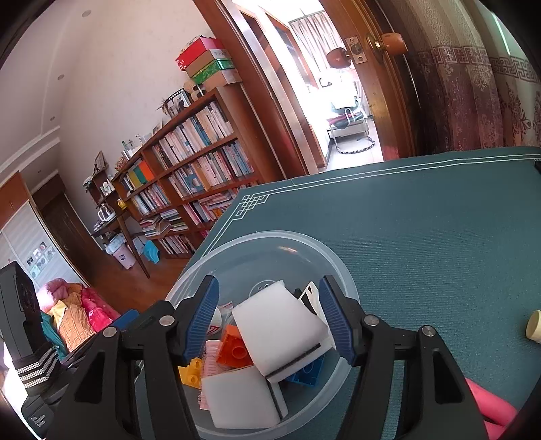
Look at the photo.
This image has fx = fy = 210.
Query: What distance separates the spot at (166, 267) from the camera?
A. 313.0 cm
B. 197.6 cm
C. 495.8 cm
Result: B
Query: What distance separates the spot at (306, 368) from the camera?
A. 5.6 cm
B. 11.9 cm
C. 8.2 cm
D. 3.9 cm
Result: B
Query: What distance separates the mat at (423, 237) from the camera?
A. 17.7 cm
B. 11.6 cm
Result: A
Query: What distance separates the spot at (276, 64) from the camera?
A. 164.2 cm
B. 91.3 cm
Result: A
Query: What distance separates the blue brick at (308, 372) from the camera?
A. 11.9 cm
B. 5.6 cm
Result: A
Query: What distance separates the white sponge at (240, 396) from the camera?
A. 21.8 cm
B. 10.1 cm
C. 4.7 cm
D. 2.2 cm
Result: B
Query: Estimate depth: the orange brick at (233, 349).
A. 20.1 cm
B. 14.3 cm
Result: B
